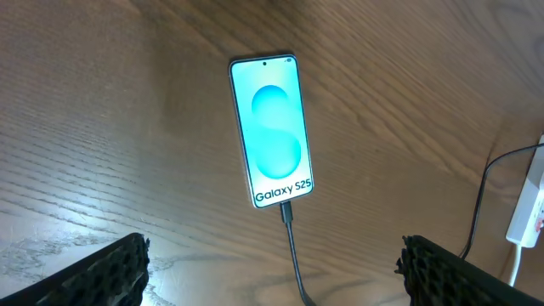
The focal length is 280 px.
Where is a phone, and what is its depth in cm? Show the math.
Location: (265, 83)
Opposite edges: (262, 58), (282, 201)
Apparent size = sqrt((282 - 262)^2 + (201 - 58)^2) = 144 px
Real size ≈ 14.3 cm
Depth = focal length * real size / apparent size = 280 * 14.3 / 144 = 27.8 cm
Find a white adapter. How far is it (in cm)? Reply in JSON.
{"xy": [528, 218], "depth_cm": 47.6}
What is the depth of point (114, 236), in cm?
23.6
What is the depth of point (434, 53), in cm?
36.1
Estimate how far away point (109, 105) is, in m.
0.222
